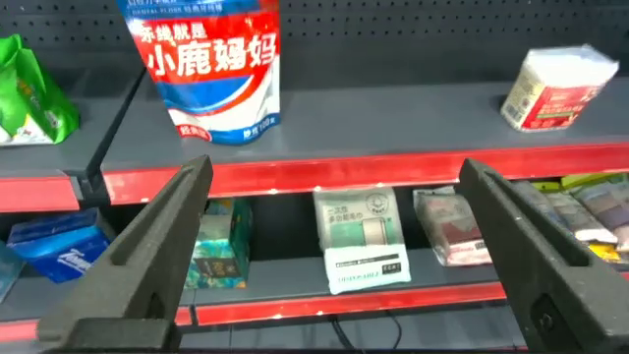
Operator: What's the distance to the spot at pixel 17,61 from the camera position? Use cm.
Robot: 35.1
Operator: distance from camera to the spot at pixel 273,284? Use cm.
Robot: 71.1
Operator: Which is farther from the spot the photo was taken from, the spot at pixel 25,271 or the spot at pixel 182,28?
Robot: spot at pixel 25,271
